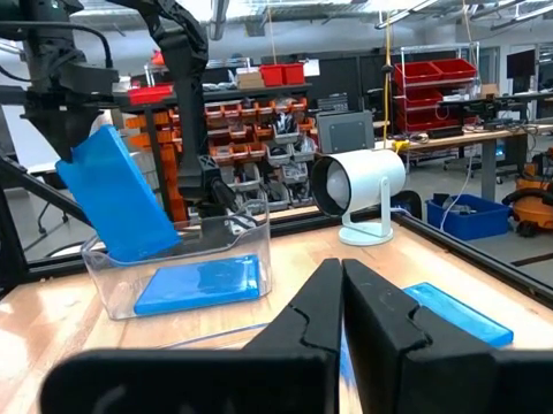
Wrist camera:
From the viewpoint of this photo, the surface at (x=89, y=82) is 48cm away.
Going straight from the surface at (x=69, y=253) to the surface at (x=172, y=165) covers 189cm.
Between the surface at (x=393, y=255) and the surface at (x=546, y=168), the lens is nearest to the surface at (x=393, y=255).
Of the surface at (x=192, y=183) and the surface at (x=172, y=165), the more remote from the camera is the surface at (x=172, y=165).
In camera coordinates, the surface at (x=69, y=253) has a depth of 77cm.
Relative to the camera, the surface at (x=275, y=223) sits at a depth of 77cm.
